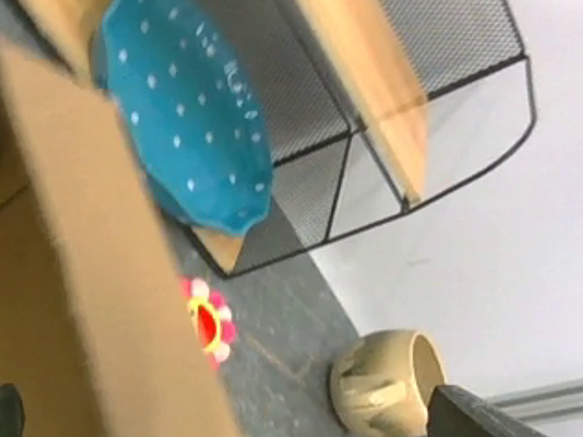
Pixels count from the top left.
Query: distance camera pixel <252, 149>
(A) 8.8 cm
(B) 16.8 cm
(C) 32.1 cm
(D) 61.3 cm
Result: (D) 61.3 cm
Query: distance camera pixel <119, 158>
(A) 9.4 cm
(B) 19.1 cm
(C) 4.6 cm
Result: (B) 19.1 cm
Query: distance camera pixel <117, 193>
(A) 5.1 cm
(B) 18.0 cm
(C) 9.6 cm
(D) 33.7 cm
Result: (B) 18.0 cm
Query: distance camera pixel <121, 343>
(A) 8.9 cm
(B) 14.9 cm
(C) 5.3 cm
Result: (B) 14.9 cm
